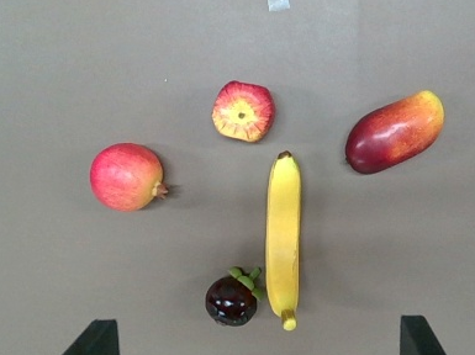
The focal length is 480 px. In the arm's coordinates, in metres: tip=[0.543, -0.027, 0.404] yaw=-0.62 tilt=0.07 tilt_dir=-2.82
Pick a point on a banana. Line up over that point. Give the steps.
Banana: at (284, 236)
Going straight down, the gripper lands at: (298, 150)
Error right in the image: about -0.017 m
Error up in the image: about -0.092 m
Image right, in the arm's axes = (cos(yaw), sin(yaw)) = (cos(-0.62), sin(-0.62)) = (0.814, -0.581)
Image up, in the arm's axes = (-sin(yaw), cos(yaw)) = (0.581, 0.814)
Move = error right * image right + error up * image up = -0.017 * (0.814, -0.581) + (-0.092) * (0.581, 0.814) = (-0.067, -0.065) m
Goal = tip + move = (0.543, -0.027) + (-0.067, -0.065) = (0.476, -0.092) m
Length of the move = sqrt((-0.067)^2 + (-0.065)^2) = 0.093 m
Lined up before the move (within 0.02 m)? 0.093 >= 0.02, so no
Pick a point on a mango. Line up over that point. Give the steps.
Mango: at (394, 132)
Going straight down, the gripper lands at: (298, 150)
Error right in the image: about 0.104 m
Error up in the image: about 0.026 m
Image right, in the arm's axes = (cos(yaw), sin(yaw)) = (cos(-0.62), sin(-0.62)) = (0.814, -0.581)
Image up, in the arm's axes = (-sin(yaw), cos(yaw)) = (0.581, 0.814)
Move = error right * image right + error up * image up = 0.104 * (0.814, -0.581) + 0.026 * (0.581, 0.814) = (0.100, -0.039) m
Goal = tip + move = (0.543, -0.027) + (0.100, -0.039) = (0.643, -0.066) m
Length of the move = sqrt(0.100^2 + (-0.039)^2) = 0.107 m
Lined up before the move (within 0.02 m)? 0.107 >= 0.02, so no
